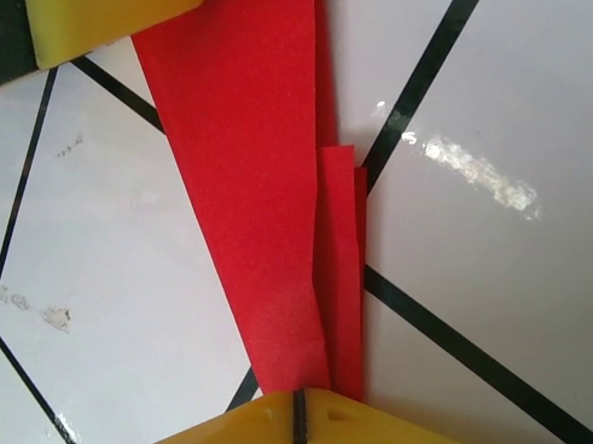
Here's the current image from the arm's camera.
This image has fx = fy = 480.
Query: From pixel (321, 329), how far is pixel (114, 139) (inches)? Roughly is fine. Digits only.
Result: 3
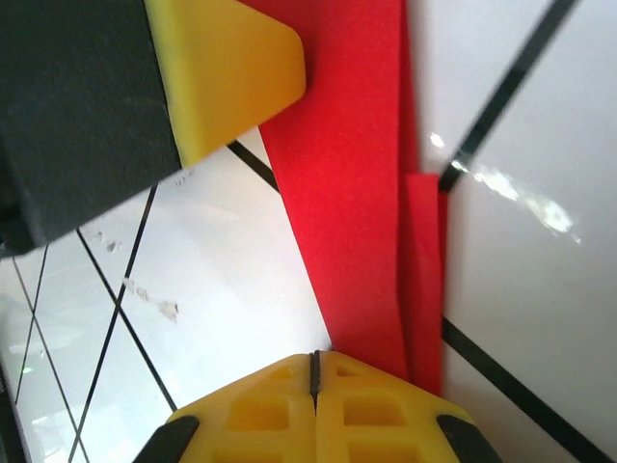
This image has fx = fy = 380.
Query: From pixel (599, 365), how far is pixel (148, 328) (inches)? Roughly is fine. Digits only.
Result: 6
